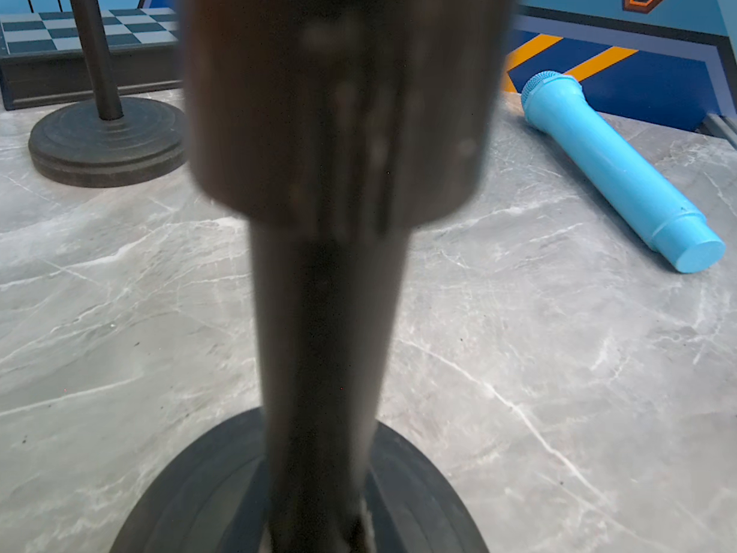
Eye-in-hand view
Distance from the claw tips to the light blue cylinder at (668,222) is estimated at 10.7 inches.
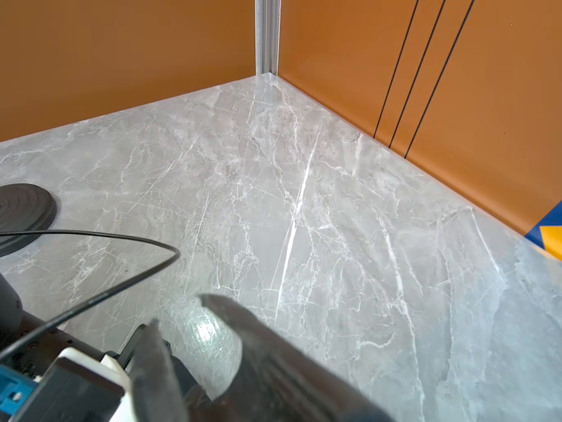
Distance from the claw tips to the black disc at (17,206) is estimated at 16.2 inches.
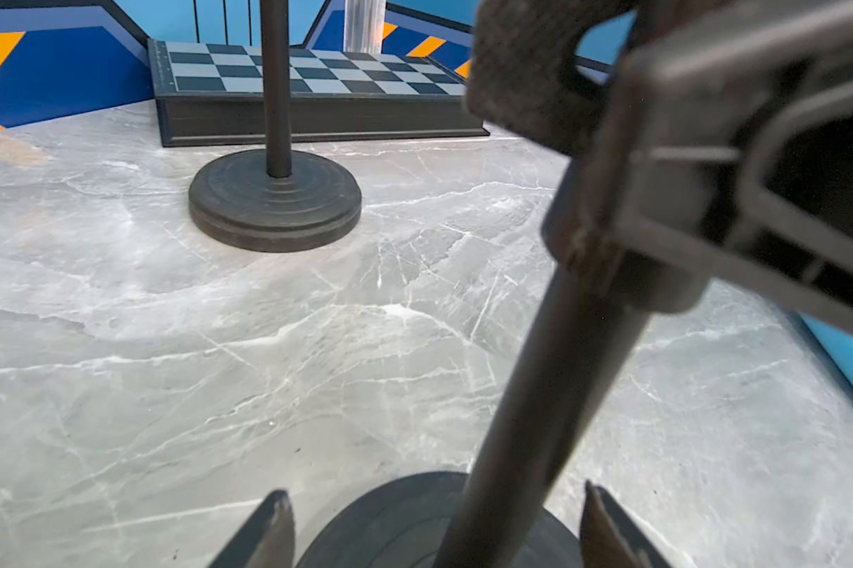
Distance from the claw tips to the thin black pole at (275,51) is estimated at 10.4 inches.
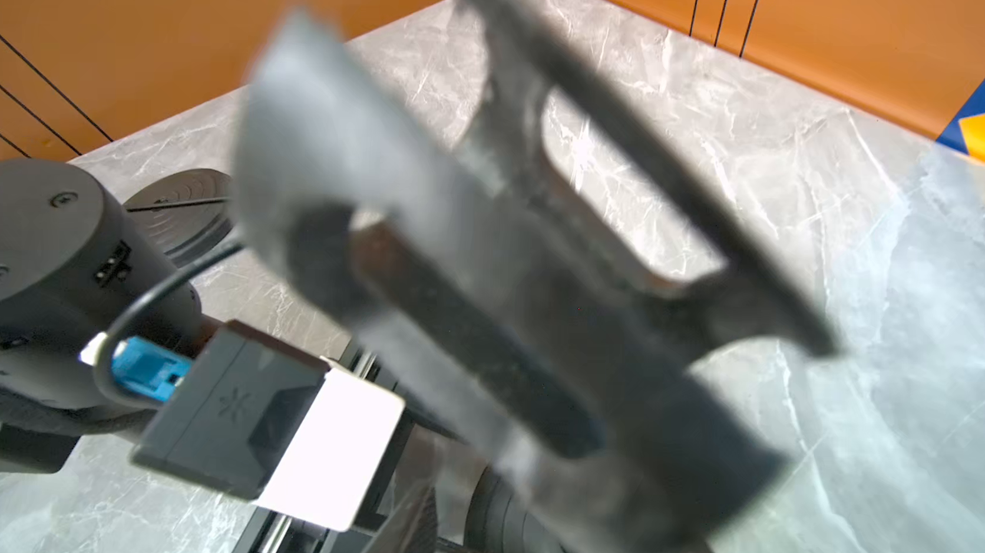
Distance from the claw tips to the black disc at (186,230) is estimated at 15.3 inches.
